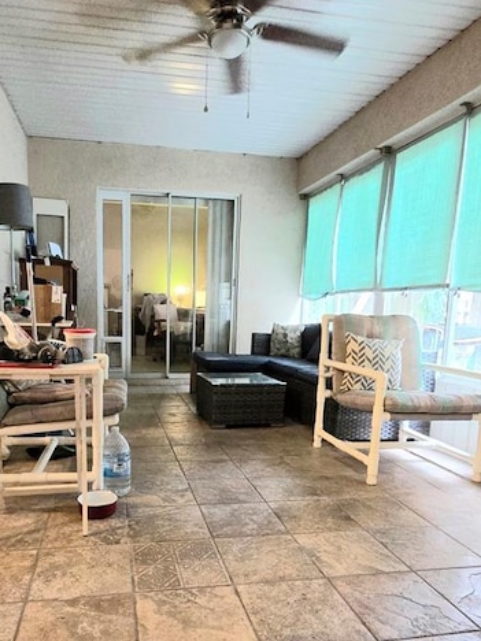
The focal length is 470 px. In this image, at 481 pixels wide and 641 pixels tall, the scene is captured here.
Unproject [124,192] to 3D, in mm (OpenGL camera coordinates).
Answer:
(-1425, 1471, -5789)

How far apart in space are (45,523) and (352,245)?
13.4 ft

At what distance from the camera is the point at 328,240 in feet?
18.4

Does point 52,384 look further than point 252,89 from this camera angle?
No

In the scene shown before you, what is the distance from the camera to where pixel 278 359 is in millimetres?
4872

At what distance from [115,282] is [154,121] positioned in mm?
1832

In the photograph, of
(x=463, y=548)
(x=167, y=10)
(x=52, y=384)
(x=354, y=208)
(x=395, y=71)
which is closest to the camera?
(x=463, y=548)

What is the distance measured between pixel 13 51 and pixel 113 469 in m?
3.25

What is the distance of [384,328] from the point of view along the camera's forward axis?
3.48 m

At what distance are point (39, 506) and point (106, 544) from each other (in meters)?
0.53

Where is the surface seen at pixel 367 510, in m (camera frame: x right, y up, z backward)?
(0.62, -0.94, -2.25)

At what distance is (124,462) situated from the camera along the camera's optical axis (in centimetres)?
234

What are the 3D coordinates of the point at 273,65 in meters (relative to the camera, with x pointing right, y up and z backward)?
(0.22, 1.88, -3.93)

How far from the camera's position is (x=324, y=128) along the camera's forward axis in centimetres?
530

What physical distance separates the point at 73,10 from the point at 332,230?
3.26 meters

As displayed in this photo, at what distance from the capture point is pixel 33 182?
5.42m

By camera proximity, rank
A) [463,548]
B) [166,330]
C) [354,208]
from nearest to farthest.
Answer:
[463,548]
[354,208]
[166,330]

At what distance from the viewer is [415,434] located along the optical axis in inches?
133

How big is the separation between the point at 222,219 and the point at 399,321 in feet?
10.9

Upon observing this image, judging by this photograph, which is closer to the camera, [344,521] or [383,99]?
[344,521]

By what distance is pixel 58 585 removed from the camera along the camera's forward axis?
4.69 feet

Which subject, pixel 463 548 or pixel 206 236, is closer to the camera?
pixel 463 548

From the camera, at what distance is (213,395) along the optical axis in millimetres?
3720
